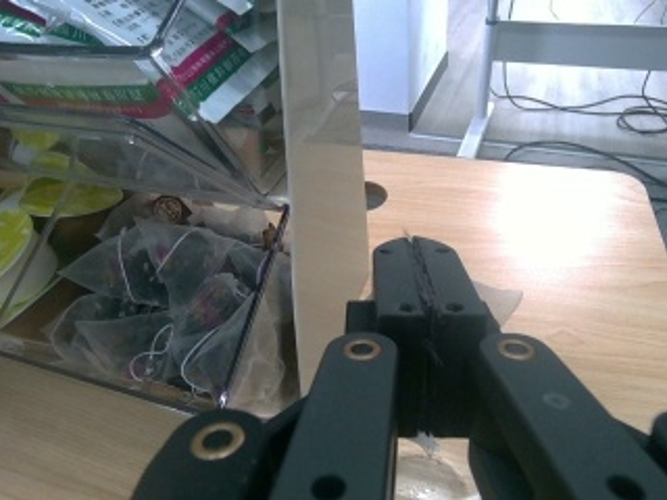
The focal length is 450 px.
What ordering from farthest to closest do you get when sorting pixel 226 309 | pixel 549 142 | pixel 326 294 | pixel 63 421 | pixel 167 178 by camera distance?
pixel 549 142
pixel 63 421
pixel 326 294
pixel 226 309
pixel 167 178

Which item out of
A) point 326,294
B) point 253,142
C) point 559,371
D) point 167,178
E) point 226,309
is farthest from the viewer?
point 326,294

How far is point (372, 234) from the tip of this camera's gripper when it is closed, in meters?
0.263

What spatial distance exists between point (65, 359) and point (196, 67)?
0.173m

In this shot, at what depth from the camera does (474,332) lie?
0.270 ft

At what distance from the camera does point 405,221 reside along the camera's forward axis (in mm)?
381

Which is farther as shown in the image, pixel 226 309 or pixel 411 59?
pixel 411 59

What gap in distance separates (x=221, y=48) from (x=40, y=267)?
0.535 feet

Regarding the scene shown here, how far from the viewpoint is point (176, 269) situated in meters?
0.252

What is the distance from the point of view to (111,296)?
26.2 cm

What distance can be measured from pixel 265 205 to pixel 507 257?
0.705 ft

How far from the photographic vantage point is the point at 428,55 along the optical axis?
1950 mm

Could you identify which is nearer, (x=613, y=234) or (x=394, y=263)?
(x=394, y=263)

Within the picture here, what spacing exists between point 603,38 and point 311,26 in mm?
1675

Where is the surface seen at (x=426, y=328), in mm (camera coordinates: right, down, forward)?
(18, 15, 84)

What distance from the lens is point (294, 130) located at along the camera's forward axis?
0.182m

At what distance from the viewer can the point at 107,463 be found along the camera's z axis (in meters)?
0.250

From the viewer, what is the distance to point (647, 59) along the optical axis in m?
1.430

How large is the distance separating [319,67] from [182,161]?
0.231 feet

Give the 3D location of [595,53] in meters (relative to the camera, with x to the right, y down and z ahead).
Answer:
(0.898, -0.677, 1.474)

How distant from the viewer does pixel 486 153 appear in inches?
65.09

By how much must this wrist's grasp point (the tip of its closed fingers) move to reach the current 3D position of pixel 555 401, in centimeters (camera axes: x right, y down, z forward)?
(1.2, 1.2, -5.2)

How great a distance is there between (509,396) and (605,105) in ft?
7.267

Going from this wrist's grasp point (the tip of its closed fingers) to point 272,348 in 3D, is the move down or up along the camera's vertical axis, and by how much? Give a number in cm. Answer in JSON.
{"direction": "down", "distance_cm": 3.9}

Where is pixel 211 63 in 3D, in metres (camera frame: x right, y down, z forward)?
(-0.042, -0.065, 0.161)

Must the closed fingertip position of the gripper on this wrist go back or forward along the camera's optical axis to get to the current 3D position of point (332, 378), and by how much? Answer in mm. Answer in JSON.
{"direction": "back", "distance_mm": 44}

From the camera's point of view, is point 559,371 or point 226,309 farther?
point 226,309
